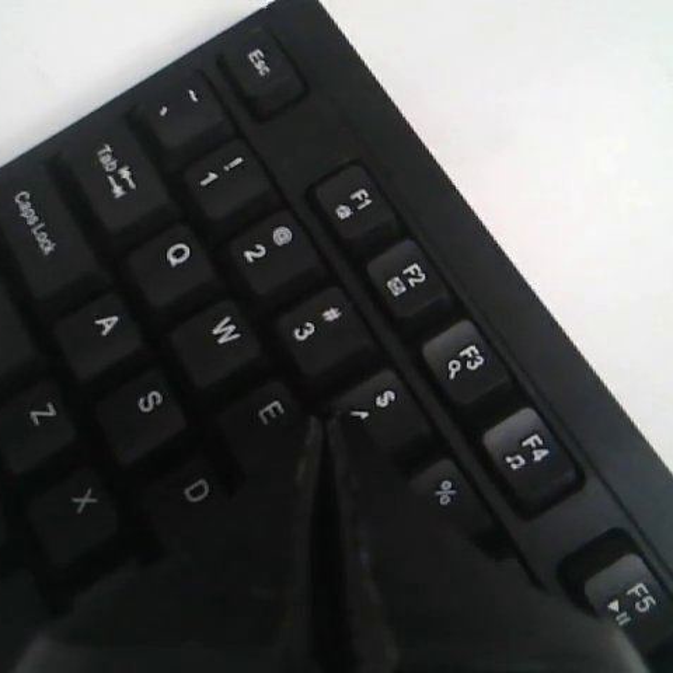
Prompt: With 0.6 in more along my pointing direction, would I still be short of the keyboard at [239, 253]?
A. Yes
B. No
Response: A

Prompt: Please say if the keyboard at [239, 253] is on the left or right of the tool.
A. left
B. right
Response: A

